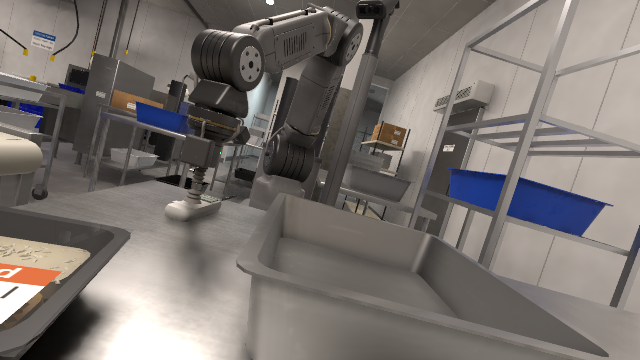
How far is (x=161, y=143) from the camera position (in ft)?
19.01

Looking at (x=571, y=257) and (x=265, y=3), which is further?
(x=265, y=3)

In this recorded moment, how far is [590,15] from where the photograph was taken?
2.57 m

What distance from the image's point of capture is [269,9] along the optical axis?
6.74 meters

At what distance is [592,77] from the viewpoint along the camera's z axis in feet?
7.80

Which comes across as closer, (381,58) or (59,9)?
(381,58)

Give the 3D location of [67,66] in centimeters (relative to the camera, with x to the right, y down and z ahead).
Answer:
(-703.8, -316.4, 877.6)

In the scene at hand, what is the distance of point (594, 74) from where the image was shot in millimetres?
2366

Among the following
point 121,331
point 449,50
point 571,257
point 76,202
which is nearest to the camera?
point 121,331

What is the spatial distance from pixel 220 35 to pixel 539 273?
2774mm

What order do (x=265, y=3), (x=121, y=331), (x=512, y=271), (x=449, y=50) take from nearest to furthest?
1. (x=121, y=331)
2. (x=512, y=271)
3. (x=449, y=50)
4. (x=265, y=3)

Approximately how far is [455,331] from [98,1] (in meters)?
11.61

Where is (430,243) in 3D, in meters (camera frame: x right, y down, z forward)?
(0.176, 0.101, 0.500)

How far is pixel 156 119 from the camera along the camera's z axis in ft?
7.72

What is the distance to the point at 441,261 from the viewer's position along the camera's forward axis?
453 millimetres

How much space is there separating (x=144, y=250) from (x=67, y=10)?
1172.3 cm

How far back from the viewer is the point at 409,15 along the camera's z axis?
17.463 feet

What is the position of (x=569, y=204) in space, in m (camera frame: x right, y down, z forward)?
(0.898, 0.088, 1.133)

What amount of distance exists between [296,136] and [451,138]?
3.98 meters

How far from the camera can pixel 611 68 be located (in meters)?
2.24

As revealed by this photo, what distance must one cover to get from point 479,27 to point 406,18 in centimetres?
133.7

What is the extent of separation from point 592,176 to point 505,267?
993mm

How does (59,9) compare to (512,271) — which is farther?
(59,9)
